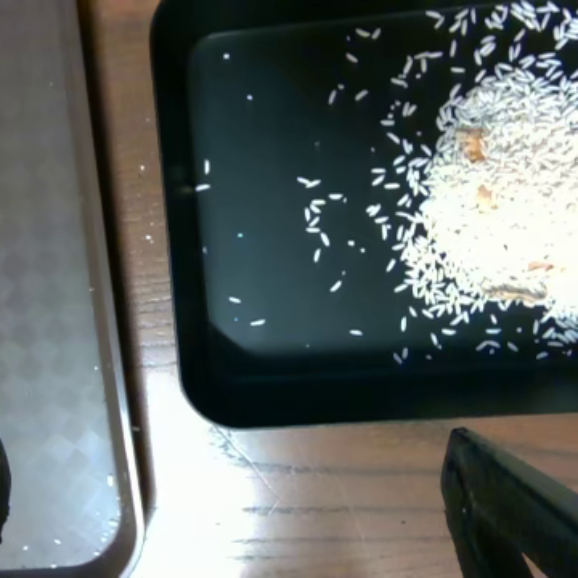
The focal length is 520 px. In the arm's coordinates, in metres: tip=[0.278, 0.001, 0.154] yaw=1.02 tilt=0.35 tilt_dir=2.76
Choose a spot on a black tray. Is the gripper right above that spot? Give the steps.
Black tray: at (252, 191)
Spot straight below the gripper: (238, 329)
Offset right in the picture: about 0.007 m
Offset up in the picture: about 0.067 m
Picture right, in the arm's axes = (cos(yaw), sin(yaw)) = (cos(1.02), sin(1.02)) = (0.523, 0.852)
Picture up, in the arm's axes = (-sin(yaw), cos(yaw)) = (-0.852, 0.523)
Move = offset right * picture right + offset up * picture up = 0.007 * (0.523, 0.852) + 0.067 * (-0.852, 0.523) = (-0.053, 0.041) m
Target = tip + move = (0.278, 0.001) + (-0.053, 0.041) = (0.225, 0.042) m
Length of the move = sqrt((-0.053)^2 + 0.041^2) = 0.067 m
Lined up (within 0.02 m)? 0.067 >= 0.02, so no
